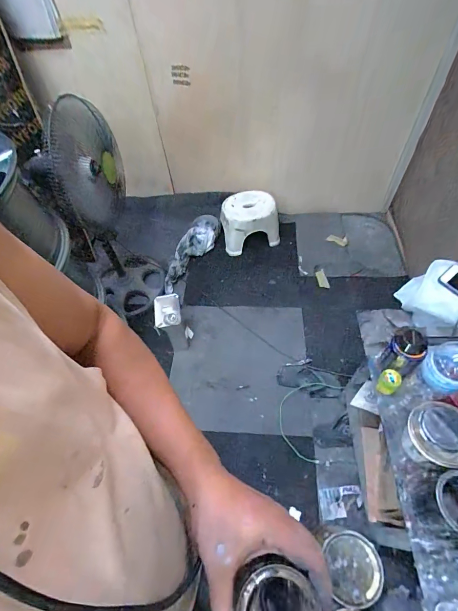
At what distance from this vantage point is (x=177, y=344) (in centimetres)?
141.5

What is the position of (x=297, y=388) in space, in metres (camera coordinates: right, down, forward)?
(0.282, 0.339, 1.305)

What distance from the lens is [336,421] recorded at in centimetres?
124.7

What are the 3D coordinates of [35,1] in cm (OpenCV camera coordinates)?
(-62.3, -97.5, 102.3)

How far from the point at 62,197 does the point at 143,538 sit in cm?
119.3

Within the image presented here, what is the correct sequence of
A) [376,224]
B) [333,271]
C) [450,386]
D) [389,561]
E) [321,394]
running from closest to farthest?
[450,386] < [389,561] < [321,394] < [376,224] < [333,271]

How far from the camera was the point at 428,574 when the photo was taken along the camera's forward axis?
0.566 meters

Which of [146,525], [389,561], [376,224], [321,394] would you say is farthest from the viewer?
[376,224]

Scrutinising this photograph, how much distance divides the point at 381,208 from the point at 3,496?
6.660 ft

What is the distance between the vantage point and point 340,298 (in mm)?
1671

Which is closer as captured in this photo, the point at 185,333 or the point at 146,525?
the point at 146,525

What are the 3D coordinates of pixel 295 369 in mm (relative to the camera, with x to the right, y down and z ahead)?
(284, 273, 1353)

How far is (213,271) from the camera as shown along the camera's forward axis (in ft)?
5.372

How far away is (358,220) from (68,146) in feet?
4.865

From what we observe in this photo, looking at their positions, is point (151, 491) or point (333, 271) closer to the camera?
point (151, 491)

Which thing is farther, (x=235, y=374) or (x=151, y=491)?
(x=235, y=374)

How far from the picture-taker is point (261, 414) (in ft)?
4.125

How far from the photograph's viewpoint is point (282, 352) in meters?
1.423

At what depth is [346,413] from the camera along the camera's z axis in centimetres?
125.4

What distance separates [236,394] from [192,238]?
2.810 feet

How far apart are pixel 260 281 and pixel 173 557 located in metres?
1.460

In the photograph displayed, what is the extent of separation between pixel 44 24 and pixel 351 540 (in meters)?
1.855

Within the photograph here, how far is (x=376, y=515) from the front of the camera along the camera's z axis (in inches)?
36.33
